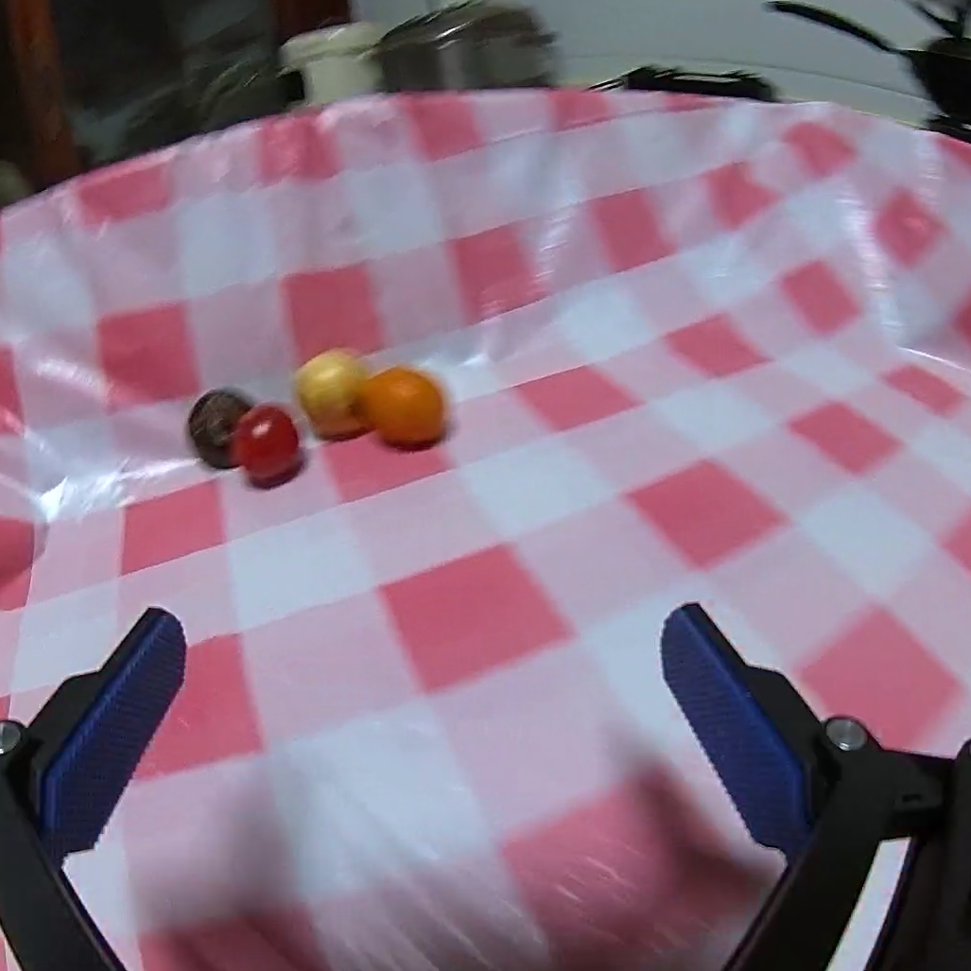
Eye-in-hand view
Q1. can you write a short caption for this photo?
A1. four small round fruit-like items sit together on a tablecloth in front of an open gripper.

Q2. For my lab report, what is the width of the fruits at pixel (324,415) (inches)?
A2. 1.4

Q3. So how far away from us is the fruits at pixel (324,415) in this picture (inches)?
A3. 11.7

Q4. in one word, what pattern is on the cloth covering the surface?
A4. checkered

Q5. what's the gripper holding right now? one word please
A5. nothing

